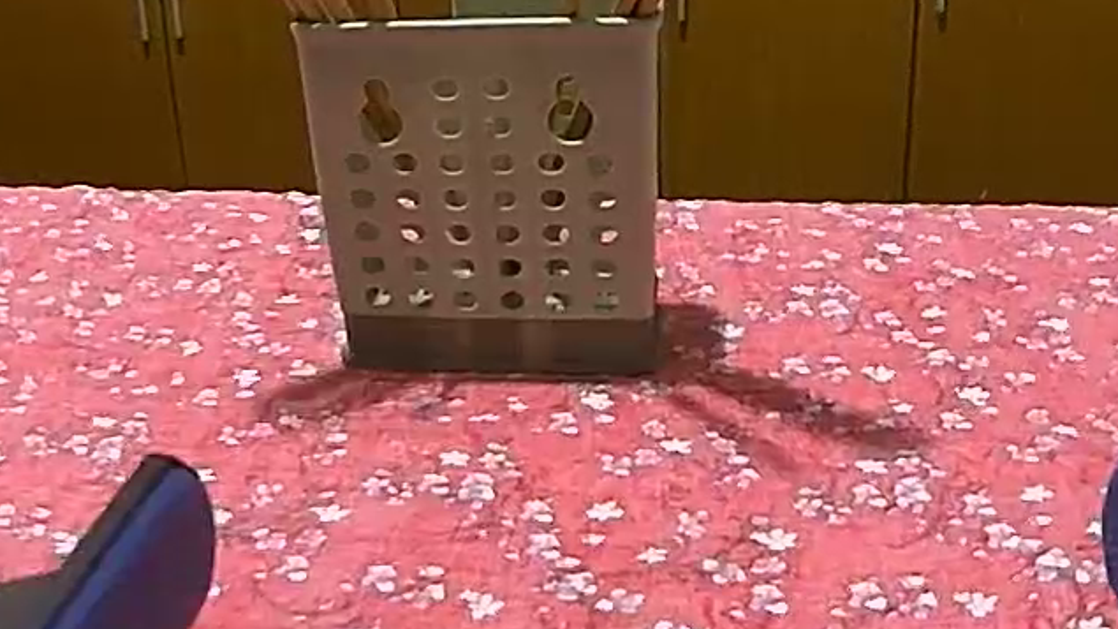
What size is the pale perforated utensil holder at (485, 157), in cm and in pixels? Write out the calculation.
Physical span ≈ 12.8 cm
Opposite edges: (321, 196), (655, 196)
Span in pixels = 655 − 321 = 334 px
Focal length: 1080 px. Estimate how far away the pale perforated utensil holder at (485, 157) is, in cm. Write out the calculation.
Depth = focal length × physical span ÷ span in pixels = 1080 × 12.8 ÷ 334 = 41.4 cm
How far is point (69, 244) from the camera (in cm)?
52.4
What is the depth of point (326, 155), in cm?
39.3
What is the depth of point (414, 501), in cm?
34.5
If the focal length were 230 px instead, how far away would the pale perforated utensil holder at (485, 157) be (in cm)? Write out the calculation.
Depth = focal length × physical span ÷ span in pixels = 230 × 12.8 ÷ 334 = 8.8 cm
